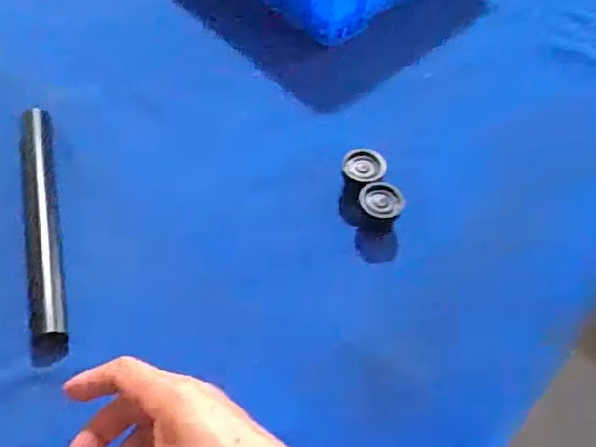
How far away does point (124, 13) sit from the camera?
0.655 meters

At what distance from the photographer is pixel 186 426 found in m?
0.313

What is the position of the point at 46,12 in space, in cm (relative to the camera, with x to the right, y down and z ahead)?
(-26.9, -22.7, 66.0)

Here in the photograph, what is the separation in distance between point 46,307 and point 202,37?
34.1cm

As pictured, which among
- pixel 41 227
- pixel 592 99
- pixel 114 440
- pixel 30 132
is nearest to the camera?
pixel 114 440

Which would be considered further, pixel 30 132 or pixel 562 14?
pixel 562 14

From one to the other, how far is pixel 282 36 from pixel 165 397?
43.0cm

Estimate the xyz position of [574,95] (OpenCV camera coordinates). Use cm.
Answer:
(26.9, -12.4, 59.9)

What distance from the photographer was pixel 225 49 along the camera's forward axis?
2.130ft

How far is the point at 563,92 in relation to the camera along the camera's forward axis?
23.91 inches

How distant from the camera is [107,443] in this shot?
0.367 m

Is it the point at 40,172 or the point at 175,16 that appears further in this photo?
the point at 175,16

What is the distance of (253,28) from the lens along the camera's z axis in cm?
64.4

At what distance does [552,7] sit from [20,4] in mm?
555

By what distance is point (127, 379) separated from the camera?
13.44 inches

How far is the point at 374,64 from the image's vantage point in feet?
2.067

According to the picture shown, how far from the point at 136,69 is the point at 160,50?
0.032 meters

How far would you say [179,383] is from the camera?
330mm

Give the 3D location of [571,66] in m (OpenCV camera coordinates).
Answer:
(0.268, -0.153, 0.602)

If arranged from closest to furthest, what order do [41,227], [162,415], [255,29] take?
[162,415]
[41,227]
[255,29]

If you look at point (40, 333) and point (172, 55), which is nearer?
point (40, 333)
